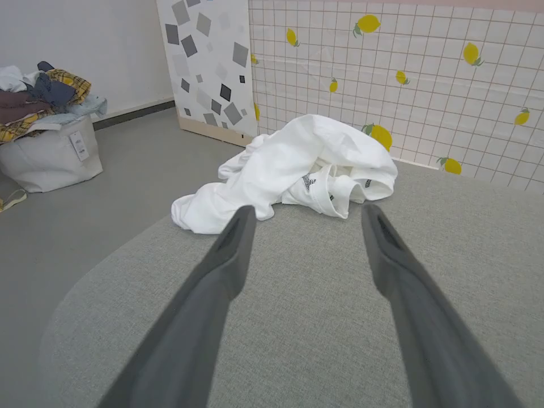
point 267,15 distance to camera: 38.8 in
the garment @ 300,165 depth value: 14.1 in
